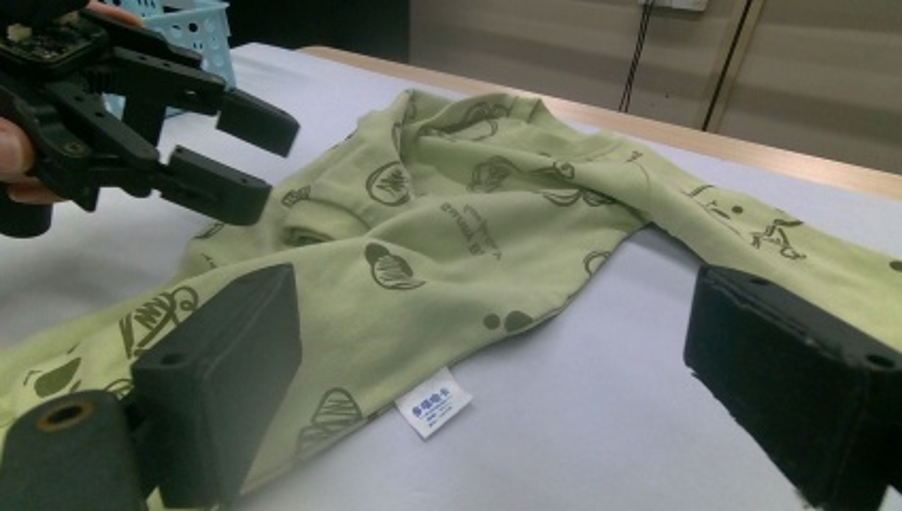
range to the small white label - 18.3cm
approx. length of the small white label - 2.5cm
the small white label grip opening - 1.7cm
